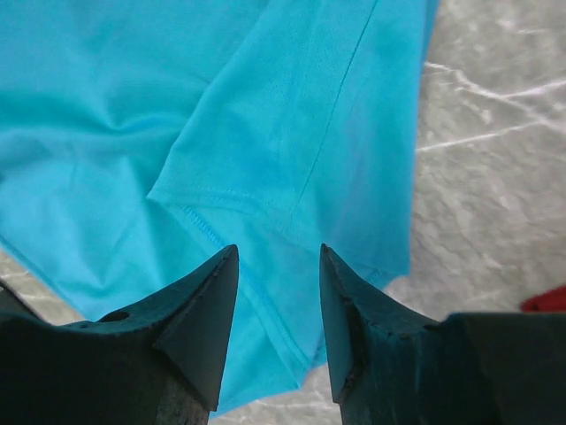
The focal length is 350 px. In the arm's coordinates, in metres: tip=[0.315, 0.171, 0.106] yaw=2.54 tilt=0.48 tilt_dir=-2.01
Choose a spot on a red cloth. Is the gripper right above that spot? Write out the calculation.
Red cloth: at (551, 301)
Spot straight below the gripper: (293, 189)
Offset right in the picture ≈ 0.186 m
Offset up in the picture ≈ -0.082 m
Picture right, in the arm's axes = (cos(yaw), sin(yaw)) = (cos(2.54), sin(2.54)) = (-0.824, 0.566)
Picture up, in the arm's axes = (-sin(yaw), cos(yaw)) = (-0.566, -0.824)
Move = offset right * picture right + offset up * picture up = 0.186 * (-0.824, 0.566) + (-0.082) * (-0.566, -0.824) = (-0.107, 0.173) m
Target = tip + move = (0.315, 0.171) + (-0.107, 0.173) = (0.208, 0.344) m
Length of the move = sqrt((-0.107)^2 + 0.173^2) = 0.203 m
Lined up (within 0.02 m)? 0.203 >= 0.02, so no
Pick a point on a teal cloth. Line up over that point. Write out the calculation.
Teal cloth: at (173, 130)
Spot straight below the gripper: (293, 189)
Offset right in the picture ≈ -0.078 m
Offset up in the picture ≈ 0.036 m
Picture right, in the arm's axes = (cos(yaw), sin(yaw)) = (cos(2.54), sin(2.54)) = (-0.824, 0.566)
Picture up, in the arm's axes = (-sin(yaw), cos(yaw)) = (-0.566, -0.824)
Move = offset right * picture right + offset up * picture up = -0.078 * (-0.824, 0.566) + 0.036 * (-0.566, -0.824) = (0.044, -0.074) m
Target = tip + move = (0.315, 0.171) + (0.044, -0.074) = (0.359, 0.097) m
Length of the move = sqrt(0.044^2 + (-0.074)^2) = 0.086 m
Lined up already (within 0.02 m)? 0.086 >= 0.02, so no
